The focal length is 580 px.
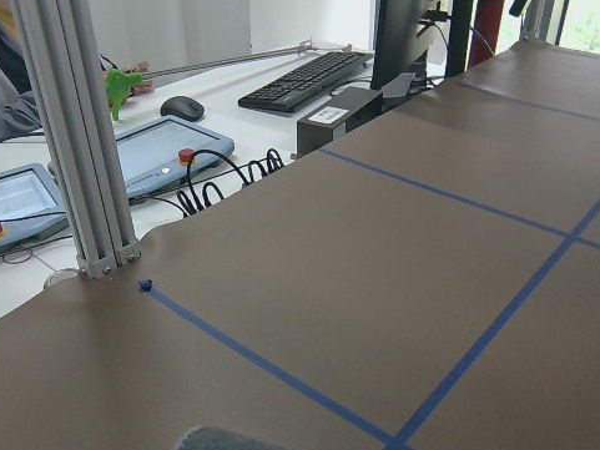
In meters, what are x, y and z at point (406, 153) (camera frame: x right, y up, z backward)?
(0.166, 0.111, -0.922)

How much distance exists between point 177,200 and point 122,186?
1.233ft

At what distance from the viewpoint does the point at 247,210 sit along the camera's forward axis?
2.561 ft

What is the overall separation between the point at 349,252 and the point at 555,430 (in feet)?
0.984

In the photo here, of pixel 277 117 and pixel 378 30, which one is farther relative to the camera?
pixel 277 117

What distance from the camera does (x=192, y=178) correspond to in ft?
3.529

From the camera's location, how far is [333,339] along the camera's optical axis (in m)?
0.569

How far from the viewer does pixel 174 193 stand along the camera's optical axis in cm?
102.9

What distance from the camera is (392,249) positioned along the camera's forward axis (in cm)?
69.8

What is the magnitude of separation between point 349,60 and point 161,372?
1210 millimetres

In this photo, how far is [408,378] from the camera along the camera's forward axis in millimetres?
526

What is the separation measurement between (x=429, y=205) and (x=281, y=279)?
25.4 cm

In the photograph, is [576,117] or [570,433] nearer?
[570,433]

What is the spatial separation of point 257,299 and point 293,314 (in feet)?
0.150

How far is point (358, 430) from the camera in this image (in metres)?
0.476

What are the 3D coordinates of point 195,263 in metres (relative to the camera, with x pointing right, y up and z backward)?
(-0.123, -0.046, -0.678)

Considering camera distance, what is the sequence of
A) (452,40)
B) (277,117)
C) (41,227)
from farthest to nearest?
(277,117), (452,40), (41,227)

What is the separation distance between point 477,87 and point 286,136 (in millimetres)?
392

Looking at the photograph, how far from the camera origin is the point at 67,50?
533 millimetres

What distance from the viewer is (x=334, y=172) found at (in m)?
0.869

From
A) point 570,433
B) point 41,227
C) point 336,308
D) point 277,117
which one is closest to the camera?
point 570,433

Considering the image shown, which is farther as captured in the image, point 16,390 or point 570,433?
point 16,390

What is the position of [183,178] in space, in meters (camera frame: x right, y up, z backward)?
(-0.211, 0.084, -1.052)
